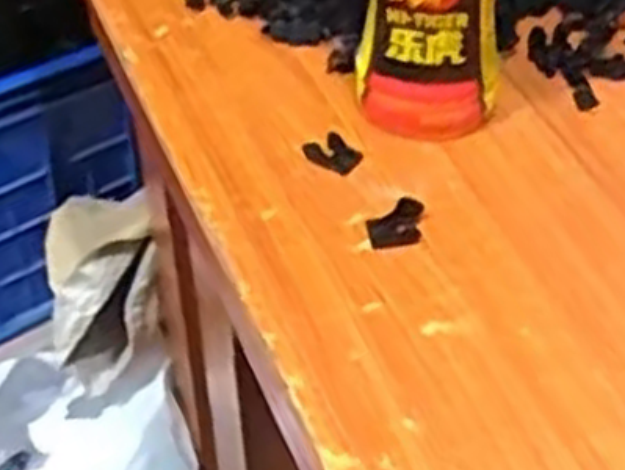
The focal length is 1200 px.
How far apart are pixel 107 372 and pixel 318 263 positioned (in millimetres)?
585

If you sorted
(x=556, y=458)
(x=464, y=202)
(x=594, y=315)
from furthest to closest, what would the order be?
(x=464, y=202) → (x=594, y=315) → (x=556, y=458)

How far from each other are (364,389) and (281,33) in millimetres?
248

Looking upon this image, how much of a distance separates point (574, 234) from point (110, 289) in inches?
22.14

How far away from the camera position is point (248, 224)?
535 millimetres

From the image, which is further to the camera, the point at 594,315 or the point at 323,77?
the point at 323,77

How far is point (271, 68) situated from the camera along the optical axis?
626 millimetres

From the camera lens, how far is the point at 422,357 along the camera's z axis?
1.573 feet

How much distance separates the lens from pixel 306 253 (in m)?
0.52

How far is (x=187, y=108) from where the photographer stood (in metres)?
0.60

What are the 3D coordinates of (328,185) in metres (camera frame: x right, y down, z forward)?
(0.007, -0.023, 0.553)

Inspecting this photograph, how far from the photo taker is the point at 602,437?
17.54 inches

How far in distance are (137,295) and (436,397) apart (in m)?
0.59

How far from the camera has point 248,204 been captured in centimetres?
54.3

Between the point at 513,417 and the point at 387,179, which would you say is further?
the point at 387,179

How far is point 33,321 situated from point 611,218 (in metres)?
0.88

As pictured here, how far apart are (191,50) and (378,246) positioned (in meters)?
0.18

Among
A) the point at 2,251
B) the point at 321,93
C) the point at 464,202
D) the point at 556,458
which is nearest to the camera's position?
the point at 556,458

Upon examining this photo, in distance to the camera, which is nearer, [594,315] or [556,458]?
[556,458]

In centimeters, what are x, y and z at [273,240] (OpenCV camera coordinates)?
(-1.7, 0.3, 52.6)

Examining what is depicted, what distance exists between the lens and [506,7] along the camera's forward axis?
65.5cm

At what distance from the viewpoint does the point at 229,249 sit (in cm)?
52.4

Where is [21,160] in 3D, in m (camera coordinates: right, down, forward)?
(-0.285, -0.072, 1.190)
